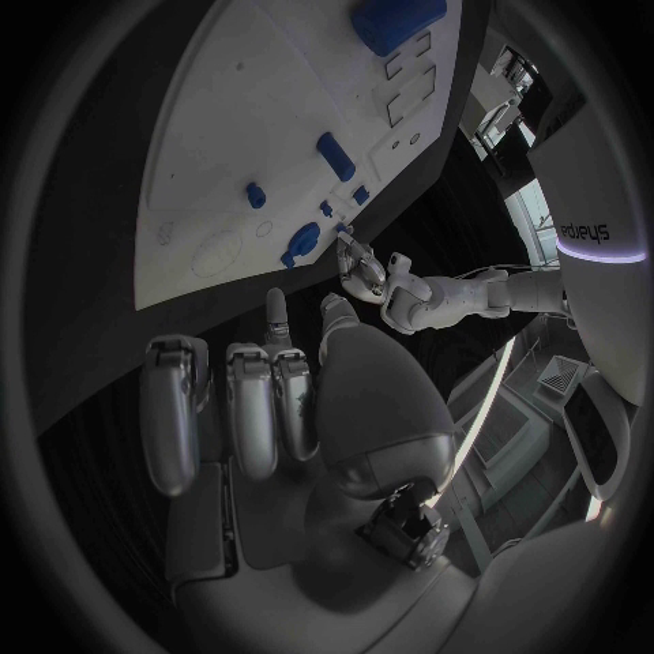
[request] Which is the more faraway one, the point at <162, 297> or the point at <255, 260>?
[reply] point at <255, 260>
[request] Distance, the point at <477, 329> to the point at <229, 297> in m?
[reply] 1.707
[request] Quick one: depth of the point at <244, 273> in m?
[reply] 0.258
[request] Depth of the point at <229, 297> from the viewer in m?
[reply] 0.293
[request] the depth at the point at <477, 329> in m?
[reply] 1.192
[request] the point at <326, 243> or the point at <476, 359> nearer to camera
[reply] point at <326, 243>
[request] Calculate the distance from the point at <476, 359> to the point at <326, 243>. In m, please.
[reply] 1.658
